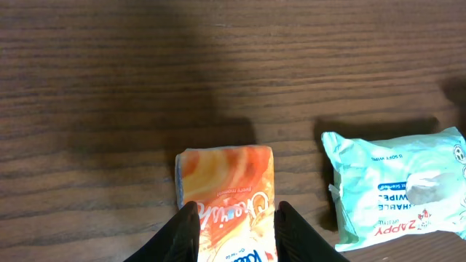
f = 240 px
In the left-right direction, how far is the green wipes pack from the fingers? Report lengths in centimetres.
10.3 cm right

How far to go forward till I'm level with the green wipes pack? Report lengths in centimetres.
4.4 cm

